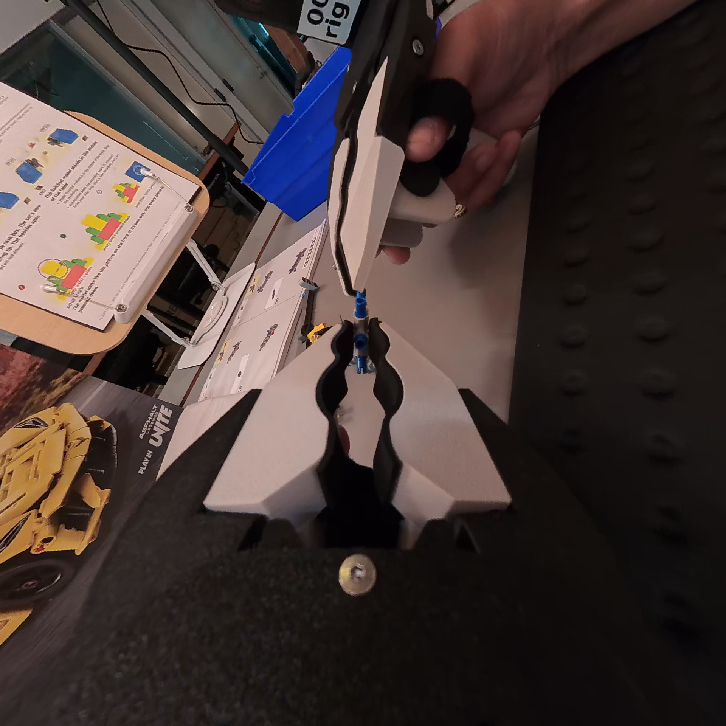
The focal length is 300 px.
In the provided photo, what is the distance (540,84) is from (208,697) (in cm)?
28.8

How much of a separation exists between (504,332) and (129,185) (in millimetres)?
588

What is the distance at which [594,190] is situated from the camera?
153mm

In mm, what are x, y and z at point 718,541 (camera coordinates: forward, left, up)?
(80, -93, -47)

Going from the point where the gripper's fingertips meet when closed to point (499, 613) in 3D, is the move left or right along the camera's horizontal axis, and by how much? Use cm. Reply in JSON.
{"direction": "right", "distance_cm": 2.0}

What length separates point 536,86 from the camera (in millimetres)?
185

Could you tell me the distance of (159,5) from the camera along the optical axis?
11.890 ft

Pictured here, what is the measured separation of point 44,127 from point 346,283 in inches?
24.16

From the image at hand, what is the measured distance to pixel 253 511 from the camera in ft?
0.207

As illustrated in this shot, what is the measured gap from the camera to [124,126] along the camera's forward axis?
136.15 inches

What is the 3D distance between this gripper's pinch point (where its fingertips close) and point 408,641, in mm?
122

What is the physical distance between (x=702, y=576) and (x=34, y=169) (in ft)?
2.368

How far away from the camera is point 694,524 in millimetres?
84

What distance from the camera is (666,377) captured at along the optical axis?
0.101m

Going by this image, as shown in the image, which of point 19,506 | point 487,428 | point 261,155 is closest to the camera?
point 487,428

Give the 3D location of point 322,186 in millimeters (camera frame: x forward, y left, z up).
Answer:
(471, 63, 273)

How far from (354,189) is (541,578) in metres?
0.151

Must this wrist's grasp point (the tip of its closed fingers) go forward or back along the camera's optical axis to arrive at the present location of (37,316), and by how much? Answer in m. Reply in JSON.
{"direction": "forward", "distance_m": 0.238}

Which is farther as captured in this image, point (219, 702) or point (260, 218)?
point (260, 218)

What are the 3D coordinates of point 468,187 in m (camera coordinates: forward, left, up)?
(0.192, -0.066, 0.110)

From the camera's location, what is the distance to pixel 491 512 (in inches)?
2.50

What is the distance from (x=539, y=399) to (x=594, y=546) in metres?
0.076

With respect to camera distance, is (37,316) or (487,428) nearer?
(487,428)

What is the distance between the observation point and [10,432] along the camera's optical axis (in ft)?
1.067

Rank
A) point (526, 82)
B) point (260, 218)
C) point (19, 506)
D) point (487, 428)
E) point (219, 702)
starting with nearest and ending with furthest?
point (219, 702), point (487, 428), point (526, 82), point (19, 506), point (260, 218)

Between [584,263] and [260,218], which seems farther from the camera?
[260,218]

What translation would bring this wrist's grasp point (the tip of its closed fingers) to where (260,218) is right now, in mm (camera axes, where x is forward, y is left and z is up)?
(614, 257, 348)
